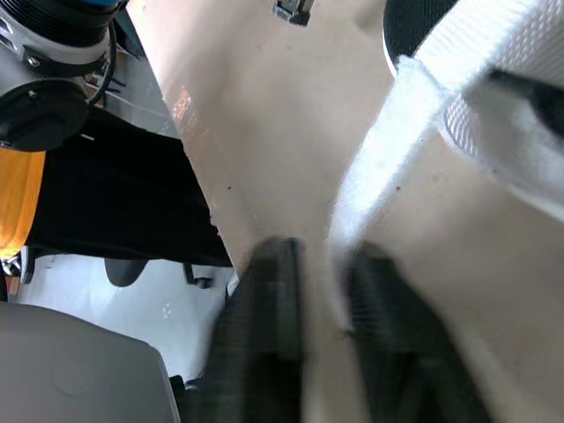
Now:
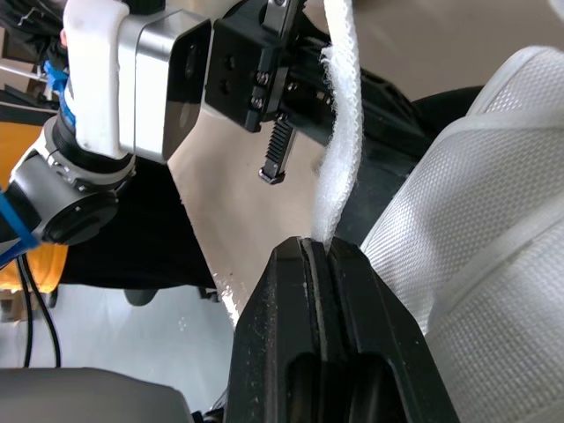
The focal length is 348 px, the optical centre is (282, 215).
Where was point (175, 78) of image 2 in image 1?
out of view
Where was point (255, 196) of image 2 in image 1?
[270, 82]
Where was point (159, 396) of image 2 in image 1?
[129, 349]
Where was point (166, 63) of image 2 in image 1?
out of view
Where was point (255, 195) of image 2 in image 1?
[270, 80]
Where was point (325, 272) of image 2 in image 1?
on the gripper
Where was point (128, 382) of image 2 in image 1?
[89, 327]
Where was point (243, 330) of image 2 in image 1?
on the gripper
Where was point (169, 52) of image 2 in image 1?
out of view
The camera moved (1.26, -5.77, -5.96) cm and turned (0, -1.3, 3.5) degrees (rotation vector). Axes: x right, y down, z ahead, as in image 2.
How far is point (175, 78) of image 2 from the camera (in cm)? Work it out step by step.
Match in image 1: out of view, so can't triangulate
Depth by eye ≈ 10.5 cm
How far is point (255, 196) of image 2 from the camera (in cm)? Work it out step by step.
Match in image 1: (270, 82)
Lens distortion: small
Without the rotation = (270, 82) rotated by (0, 1.3, -3.5) degrees = (270, 83)
Parallax in y = 83 - 196 = -113 px
Pixels from centre = 83 - 215 = -132 px
Depth = (focal length · move down - pixels from centre · move ahead) / parallax = (348 · (-5.77) - (-132) · (-5.96)) / (-113) = (-2007.96 - 786.72) / (-113) = -2794.68 / (-113) = 24.7 cm
